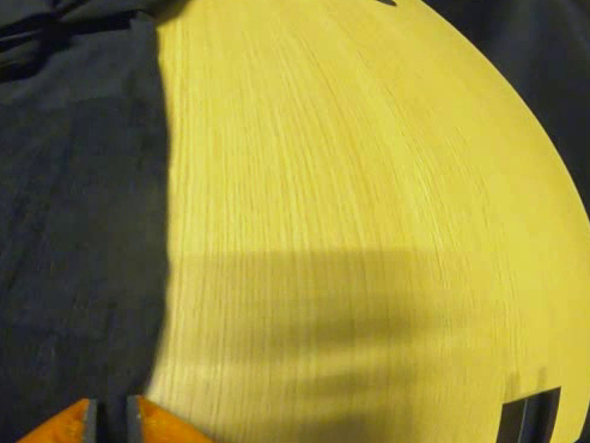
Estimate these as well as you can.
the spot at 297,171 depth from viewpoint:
7.7 inches
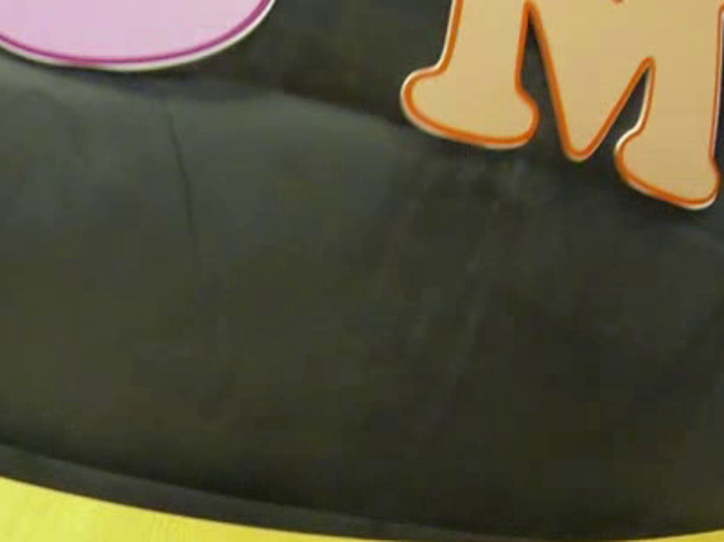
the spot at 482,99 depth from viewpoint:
15.6 inches
